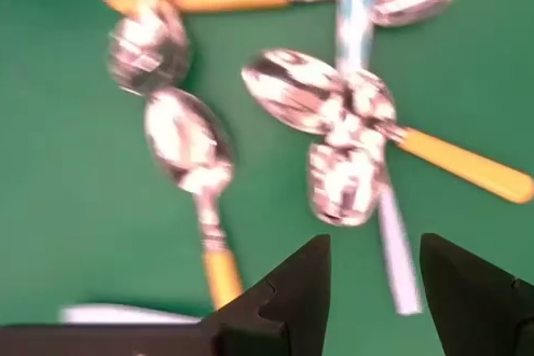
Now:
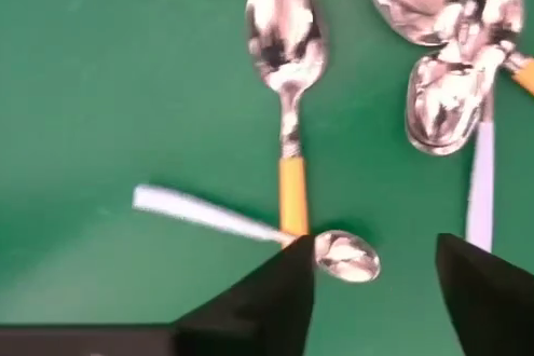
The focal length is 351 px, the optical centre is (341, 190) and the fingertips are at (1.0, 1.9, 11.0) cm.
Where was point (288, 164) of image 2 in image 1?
[214, 255]
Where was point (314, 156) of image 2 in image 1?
[239, 248]
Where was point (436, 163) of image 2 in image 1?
[351, 234]
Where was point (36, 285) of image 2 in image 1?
out of view
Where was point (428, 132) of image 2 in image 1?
[334, 209]
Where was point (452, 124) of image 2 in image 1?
[353, 199]
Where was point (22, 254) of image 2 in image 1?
out of view
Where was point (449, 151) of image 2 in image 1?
[359, 221]
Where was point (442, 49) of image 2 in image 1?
[332, 135]
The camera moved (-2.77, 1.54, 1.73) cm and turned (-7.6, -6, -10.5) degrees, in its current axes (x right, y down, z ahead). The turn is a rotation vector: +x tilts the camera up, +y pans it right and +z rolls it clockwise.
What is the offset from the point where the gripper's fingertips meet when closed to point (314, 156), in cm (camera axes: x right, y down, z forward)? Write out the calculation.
In image 1: (239, 248)
Lens distortion: small
With the camera's turn undone = (239, 248) rotated by (7.6, 6, 10.5) degrees = (274, 185)
Shift in x = 274 - 314 = -40 px
Pixels from centre = 274 - 341 = -67 px
Depth = (focal length * move right - pixels from centre * move ahead) / shift = (351 * (-2.77) - (-67) * 1.73) / (-40) = (-972.27 - (-115.91)) / (-40) = -856.36 / (-40) = 21.4 cm
Right of the camera = (x - centre x) * depth / focal length = (314 - 341) * 21.4 / 351 = -1.6 cm
Down from the camera = (y - centre y) * depth / focal length = (156 - 190) * 21.4 / 351 = -2.1 cm
Offset = (right, down, depth) - fingertips = (-1.6, -2.1, 21.4) - (1.0, 1.9, 11.0) = (-2.6, -4.0, 10.4) cm
Is that point where the fingertips would close? no
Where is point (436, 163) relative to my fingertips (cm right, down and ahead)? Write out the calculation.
In image 1: (351, 234)
Lens distortion: small
With the camera's turn undone = (351, 234) rotated by (7.6, 6, 10.5) degrees = (384, 192)
Shift in x = 384 - 436 = -52 px
Pixels from centre = 384 - 341 = 43 px
Depth = (focal length * move right - pixels from centre * move ahead) / shift = (351 * (-2.77) - 43 * 1.73) / (-52) = (-972.27 - 74.39) / (-52) = -1046.66 / (-52) = 20.1 cm
Right of the camera = (x - centre x) * depth / focal length = (436 - 341) * 20.1 / 351 = 5.4 cm
Down from the camera = (y - centre y) * depth / focal length = (163 - 190) * 20.1 / 351 = -1.5 cm
Offset = (right, down, depth) - fingertips = (5.4, -1.5, 20.1) - (1.0, 1.9, 11.0) = (4.4, -3.4, 9.1) cm
Is that point where the fingertips would close? no
